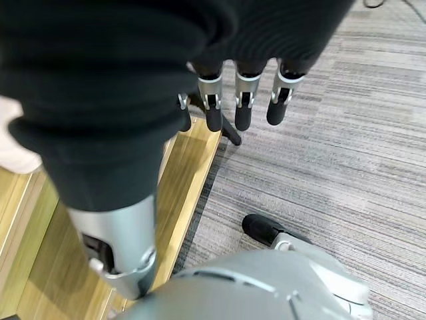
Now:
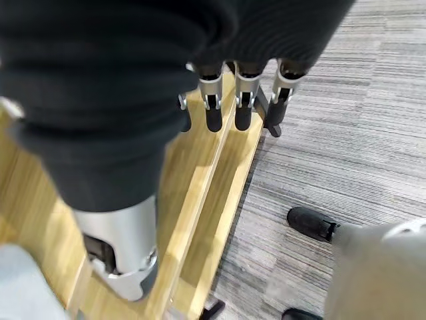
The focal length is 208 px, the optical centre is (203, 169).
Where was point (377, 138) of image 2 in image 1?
[324, 151]
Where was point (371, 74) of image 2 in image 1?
[324, 90]
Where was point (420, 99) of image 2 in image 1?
[365, 116]
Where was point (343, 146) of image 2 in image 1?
[295, 157]
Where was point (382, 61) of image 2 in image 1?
[334, 78]
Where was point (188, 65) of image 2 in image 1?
on the gripper
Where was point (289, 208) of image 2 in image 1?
[245, 215]
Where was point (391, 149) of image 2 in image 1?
[336, 161]
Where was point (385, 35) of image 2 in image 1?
[340, 54]
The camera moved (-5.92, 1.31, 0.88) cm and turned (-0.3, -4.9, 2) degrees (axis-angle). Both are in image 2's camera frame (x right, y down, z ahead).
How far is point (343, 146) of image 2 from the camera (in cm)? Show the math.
In image 1: (295, 157)
Lens distortion: small
Corrected for the turn = (295, 157) rotated by (0.3, 4.9, -2) degrees = (317, 152)
Parallax in x = 317 - 343 = -26 px
Pixels from centre = 317 - 203 = 114 px
Depth = (focal length * move right - pixels from centre * move ahead) / parallax = (208 * (-5.92) - 114 * 0.88) / (-26) = (-1231.36 - 100.32) / (-26) = -1331.68 / (-26) = 51.2 cm
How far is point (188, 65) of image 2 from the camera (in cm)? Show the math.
In image 1: it moves with the camera, so can't triangulate
Depth: about 5.3 cm
